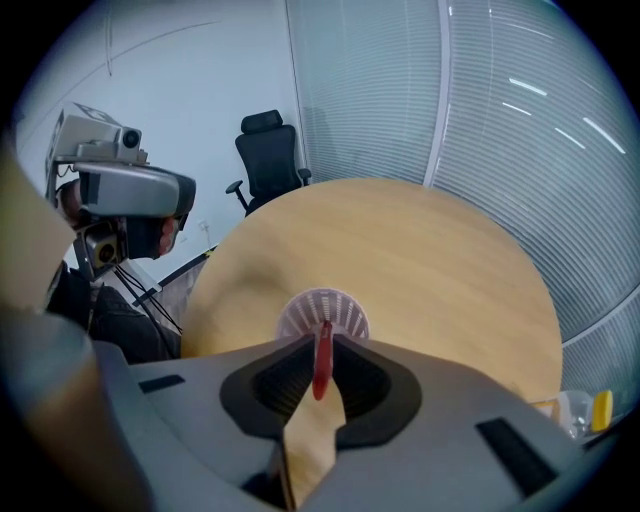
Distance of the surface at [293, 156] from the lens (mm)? The surface at [293, 156] sits about 1177mm away.
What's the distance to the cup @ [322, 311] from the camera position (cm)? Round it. 17cm from the camera.
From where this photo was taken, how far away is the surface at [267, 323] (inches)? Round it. 9in, roughly.
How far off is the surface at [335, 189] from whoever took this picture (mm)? Around 558mm.
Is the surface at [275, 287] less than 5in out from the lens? no
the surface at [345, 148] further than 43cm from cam yes
